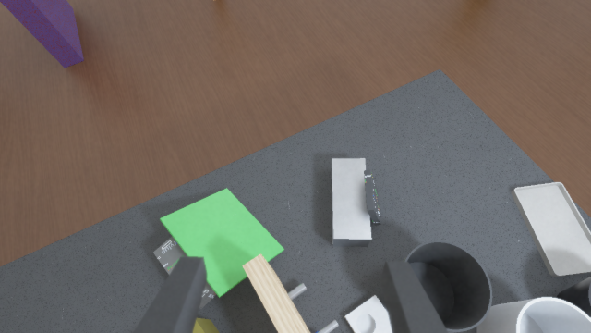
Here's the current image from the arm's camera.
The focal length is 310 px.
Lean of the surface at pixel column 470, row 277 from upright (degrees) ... 2
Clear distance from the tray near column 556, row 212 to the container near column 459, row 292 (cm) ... 14
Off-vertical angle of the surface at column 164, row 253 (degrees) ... 90
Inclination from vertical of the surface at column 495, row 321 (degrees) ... 0
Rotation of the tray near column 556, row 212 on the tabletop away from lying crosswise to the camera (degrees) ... 84
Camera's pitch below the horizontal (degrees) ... 62
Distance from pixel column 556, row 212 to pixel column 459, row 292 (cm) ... 22
